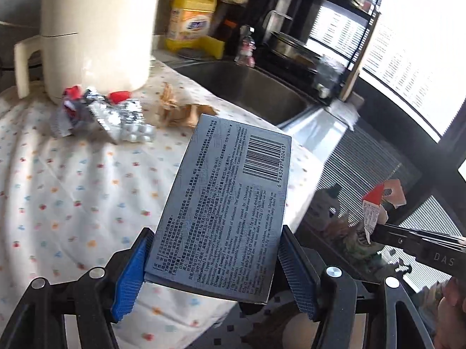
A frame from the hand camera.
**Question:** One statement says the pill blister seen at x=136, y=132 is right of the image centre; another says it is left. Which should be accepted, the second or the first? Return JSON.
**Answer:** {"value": "the second"}

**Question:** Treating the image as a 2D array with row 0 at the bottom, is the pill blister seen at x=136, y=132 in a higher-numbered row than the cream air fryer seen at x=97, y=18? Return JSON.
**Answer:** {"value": "no"}

